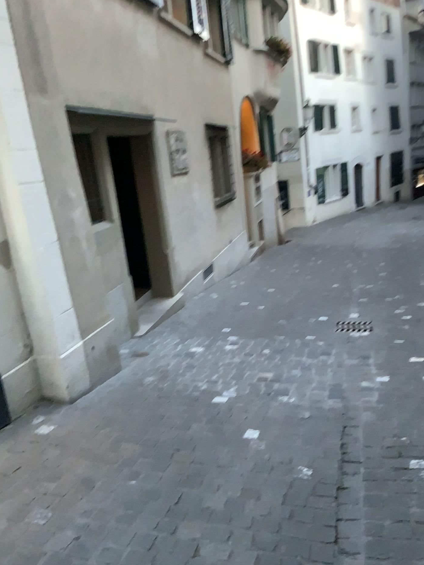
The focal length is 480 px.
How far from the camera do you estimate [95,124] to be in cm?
467

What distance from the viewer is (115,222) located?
494 cm

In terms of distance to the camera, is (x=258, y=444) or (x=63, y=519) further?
(x=258, y=444)

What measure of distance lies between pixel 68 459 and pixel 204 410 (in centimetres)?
91

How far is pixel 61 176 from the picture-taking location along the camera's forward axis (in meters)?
3.30

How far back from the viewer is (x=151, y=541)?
6.22 feet

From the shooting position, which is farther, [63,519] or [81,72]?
[81,72]

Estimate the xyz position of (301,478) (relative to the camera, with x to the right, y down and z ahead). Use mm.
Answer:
(426, 929, 2302)

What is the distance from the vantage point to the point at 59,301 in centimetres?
323

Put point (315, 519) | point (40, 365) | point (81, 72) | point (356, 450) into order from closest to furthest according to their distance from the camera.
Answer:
point (315, 519)
point (356, 450)
point (40, 365)
point (81, 72)

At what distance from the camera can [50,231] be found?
316 centimetres

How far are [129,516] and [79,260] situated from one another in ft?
6.27

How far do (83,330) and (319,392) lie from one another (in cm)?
172

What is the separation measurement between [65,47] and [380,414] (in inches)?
153

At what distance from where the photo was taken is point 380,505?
2.07m

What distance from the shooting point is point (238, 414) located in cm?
302

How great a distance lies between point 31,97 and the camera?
119 inches

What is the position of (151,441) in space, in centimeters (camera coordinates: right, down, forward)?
(-34, 89, 270)

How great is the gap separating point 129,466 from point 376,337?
2.86m

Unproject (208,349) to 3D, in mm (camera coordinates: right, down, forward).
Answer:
(-31, 619, 4488)

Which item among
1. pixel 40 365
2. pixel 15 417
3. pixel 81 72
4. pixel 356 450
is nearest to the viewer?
pixel 356 450

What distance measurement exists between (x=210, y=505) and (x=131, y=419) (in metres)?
1.01

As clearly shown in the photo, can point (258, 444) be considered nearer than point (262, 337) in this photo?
Yes
